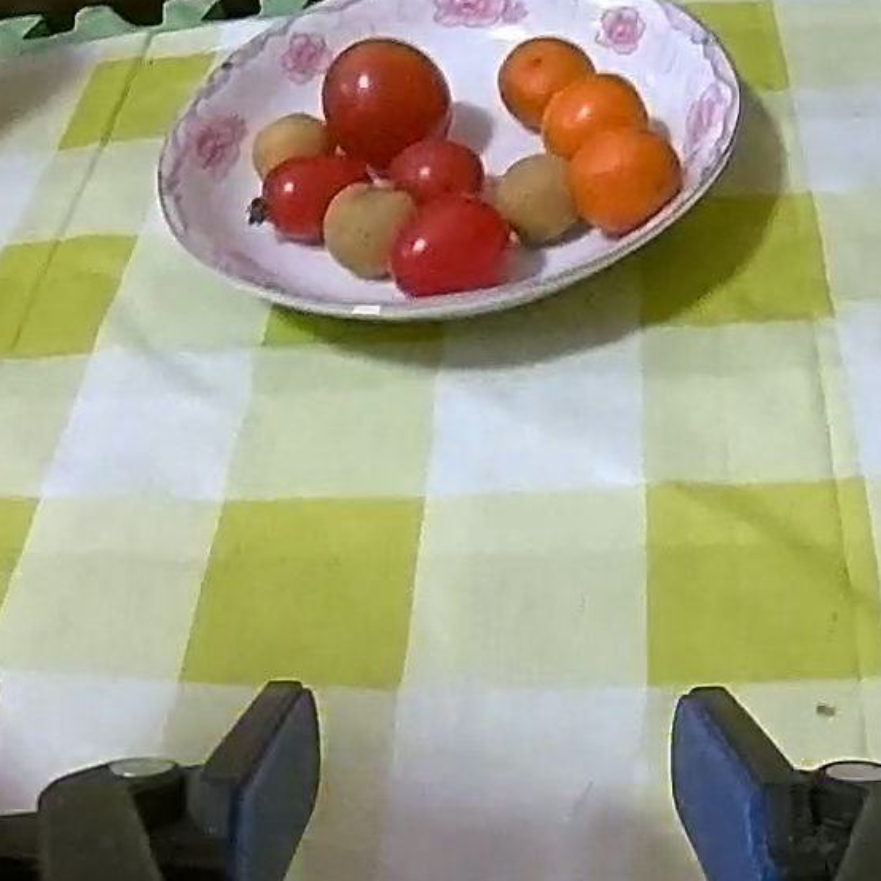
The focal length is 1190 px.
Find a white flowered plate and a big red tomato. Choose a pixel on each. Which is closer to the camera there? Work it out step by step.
White flowered plate: at (467, 18), depth: about 42.2 cm
Big red tomato: at (387, 96), depth: about 36.3 cm
Compare the depths: 36.3 < 42.2
Answer: big red tomato
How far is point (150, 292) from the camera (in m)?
0.378
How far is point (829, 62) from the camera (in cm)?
40.5
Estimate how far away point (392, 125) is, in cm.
36.6
